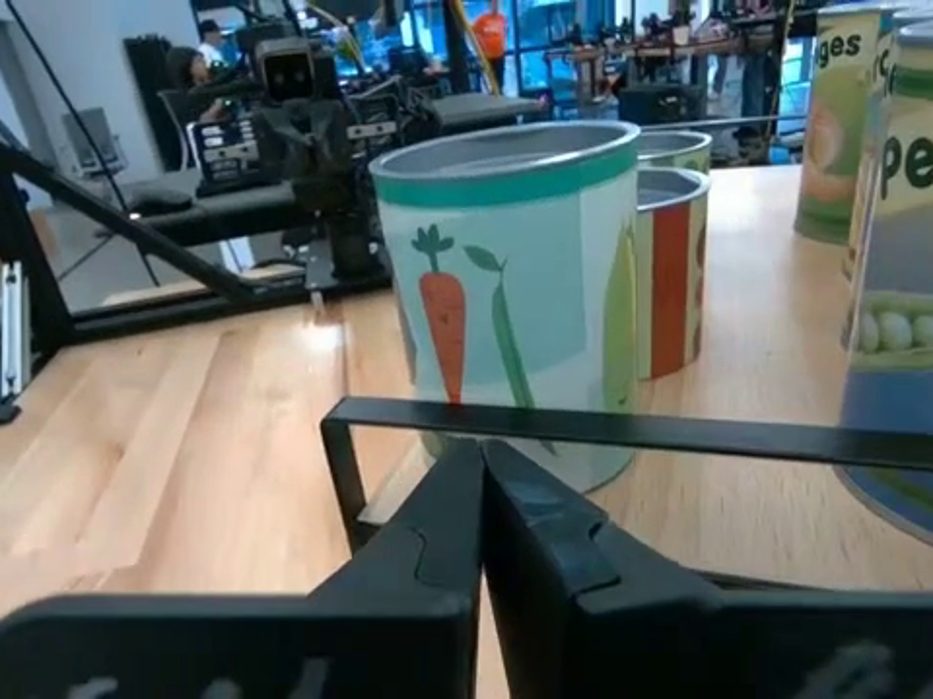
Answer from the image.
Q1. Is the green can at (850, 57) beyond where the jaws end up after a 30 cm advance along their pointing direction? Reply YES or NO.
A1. NO

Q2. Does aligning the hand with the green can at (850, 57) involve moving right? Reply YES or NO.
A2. YES

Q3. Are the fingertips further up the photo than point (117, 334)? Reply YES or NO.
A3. NO

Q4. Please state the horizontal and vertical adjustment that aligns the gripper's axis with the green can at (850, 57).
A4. 16.8 cm right / 8.1 cm up

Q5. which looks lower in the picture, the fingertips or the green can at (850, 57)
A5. the fingertips

